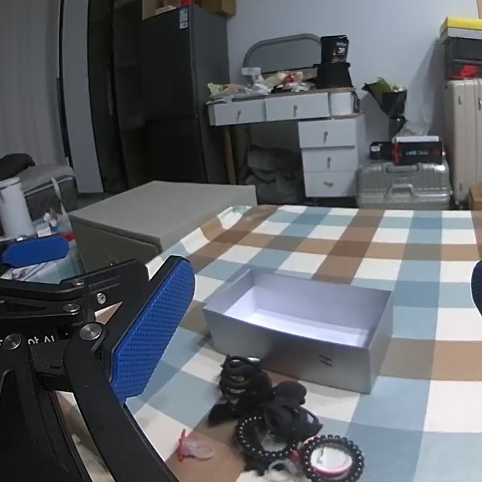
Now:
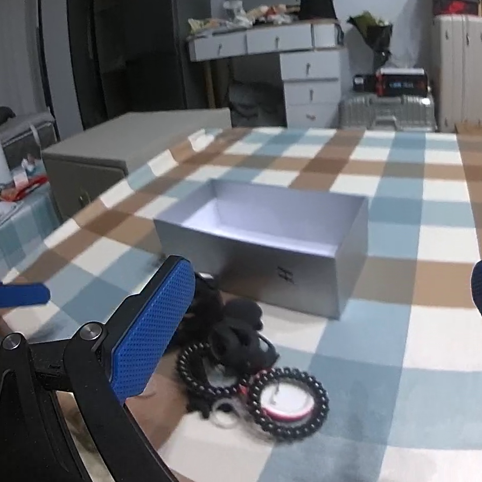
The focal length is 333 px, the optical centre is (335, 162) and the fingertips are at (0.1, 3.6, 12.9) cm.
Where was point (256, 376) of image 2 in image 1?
[304, 442]
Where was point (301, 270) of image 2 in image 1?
[339, 357]
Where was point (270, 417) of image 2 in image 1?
[319, 473]
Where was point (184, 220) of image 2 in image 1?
[228, 309]
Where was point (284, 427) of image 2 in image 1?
[329, 480]
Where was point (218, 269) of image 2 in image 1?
[264, 353]
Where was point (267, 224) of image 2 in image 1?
[302, 310]
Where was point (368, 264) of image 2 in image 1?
[392, 345]
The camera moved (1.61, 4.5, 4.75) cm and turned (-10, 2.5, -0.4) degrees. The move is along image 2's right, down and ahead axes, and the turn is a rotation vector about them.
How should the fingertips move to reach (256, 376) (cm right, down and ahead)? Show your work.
Match in image 1: (304, 442)
Lens distortion: too large to triangulate
Depth ≈ 17.4 cm
Right of the camera ≈ -5.0 cm
Down from the camera ≈ 13.5 cm
From the fingertips = (right, down, depth) − fingertips = (-5.0, 13.5, 17.4) − (0.1, 3.6, 12.9) = (-5.1, 9.9, 4.5) cm
If I closed now, would that point be between the fingertips? no
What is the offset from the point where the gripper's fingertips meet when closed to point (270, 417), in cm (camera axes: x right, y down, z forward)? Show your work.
Match in image 1: (319, 473)
Lens distortion: too large to triangulate
Depth ≈ 15.0 cm
Right of the camera ≈ -3.8 cm
Down from the camera ≈ 15.0 cm
From the fingertips = (right, down, depth) − fingertips = (-3.8, 15.0, 15.0) − (0.1, 3.6, 12.9) = (-3.9, 11.4, 2.1) cm
If I closed now, would that point be between the fingertips? no
